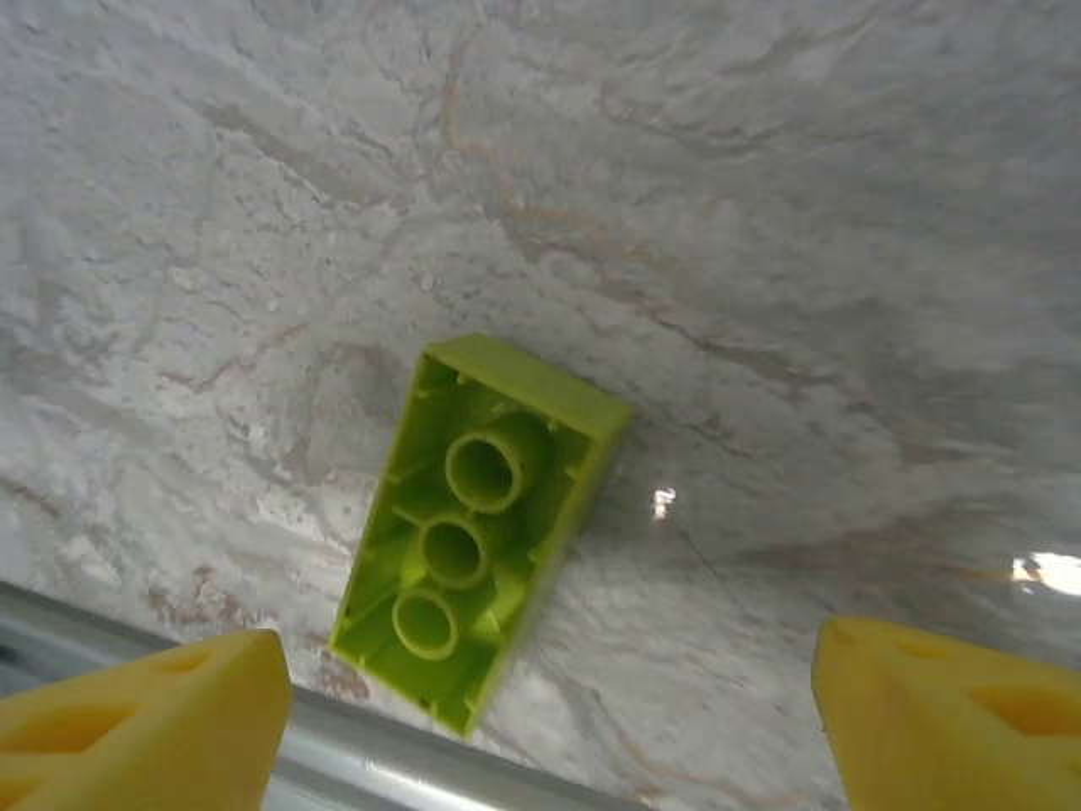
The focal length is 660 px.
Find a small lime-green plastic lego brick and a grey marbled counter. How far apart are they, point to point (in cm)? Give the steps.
Small lime-green plastic lego brick: at (482, 524), depth ≈ 10.9 cm
Grey marbled counter: at (760, 203), depth ≈ 10.2 cm
Offset across the image ≈ 6.7 cm
Depth offset = 10.9 - 10.2 = 0.7 cm
Total distance = √(offset across the image² + depth offset²) = √(6.7² + 0.7²) = 6.7 cm
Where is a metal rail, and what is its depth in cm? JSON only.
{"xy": [363, 752], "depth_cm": 16.2}
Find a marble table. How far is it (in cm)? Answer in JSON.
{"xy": [811, 254], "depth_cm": 10.1}
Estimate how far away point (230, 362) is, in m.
0.148
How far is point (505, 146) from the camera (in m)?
0.114
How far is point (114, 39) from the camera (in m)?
0.141
